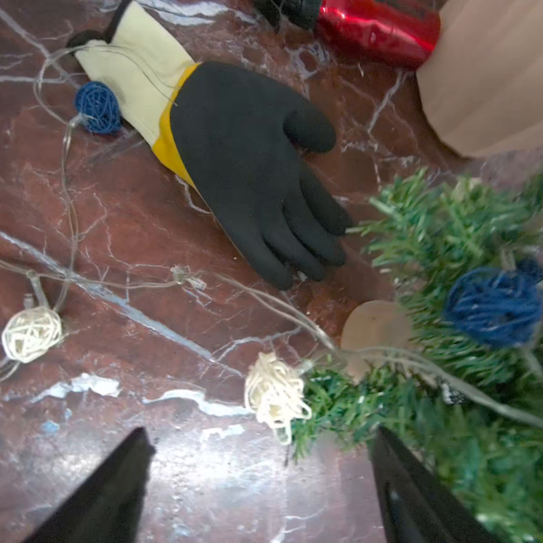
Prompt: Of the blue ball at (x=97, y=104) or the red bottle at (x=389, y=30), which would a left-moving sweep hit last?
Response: the blue ball

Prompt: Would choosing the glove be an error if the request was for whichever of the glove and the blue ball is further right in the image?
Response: no

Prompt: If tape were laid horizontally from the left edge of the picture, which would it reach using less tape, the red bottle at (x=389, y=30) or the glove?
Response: the glove

